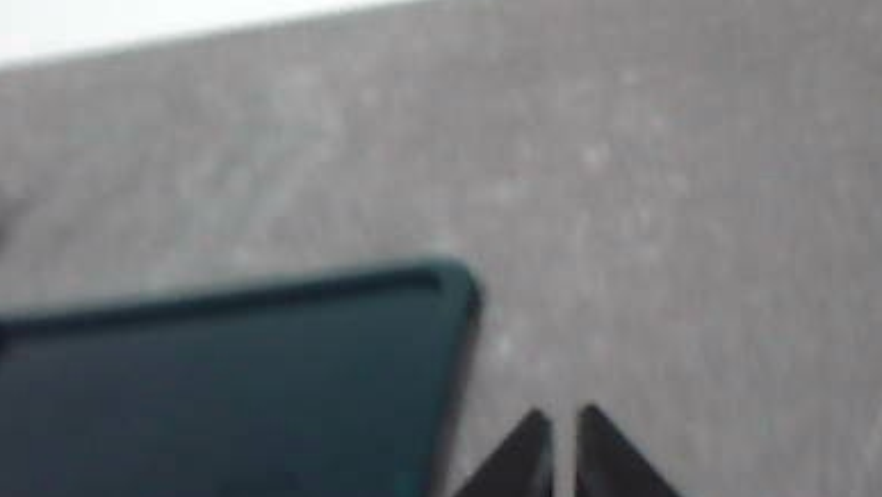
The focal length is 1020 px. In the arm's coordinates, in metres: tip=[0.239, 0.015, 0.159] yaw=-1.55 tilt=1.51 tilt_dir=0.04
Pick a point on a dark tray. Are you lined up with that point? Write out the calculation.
Dark tray: at (128, 450)
Where the gripper would land, going straight down: below the image
Gap right in the image ≈ -0.180 m
Gap up in the image ≈ 0.187 m
Image right, in the arm's axes = (cos(yaw), sin(yaw)) = (cos(-1.55), sin(-1.55)) = (0.021, -1.000)
Image up, in the arm's axes = (-sin(yaw), cos(yaw)) = (1.000, 0.021)
Move = gap right × image right + gap up × image up = -0.180 × (0.021, -1.000) + 0.187 × (1.000, 0.021) = (0.183, 0.184) m
New position = tip + move = (0.239, 0.015) + (0.183, 0.184) = (0.422, 0.199) m
Length of the move = √(0.183² + 0.184²) = 0.260 m
Lined up (within 0.02 m)? 0.260 ≥ 0.02, so no
